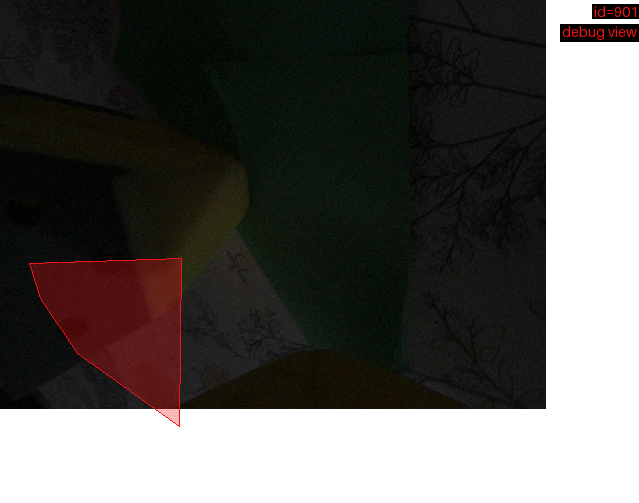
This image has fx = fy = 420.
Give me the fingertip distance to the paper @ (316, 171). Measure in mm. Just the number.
45

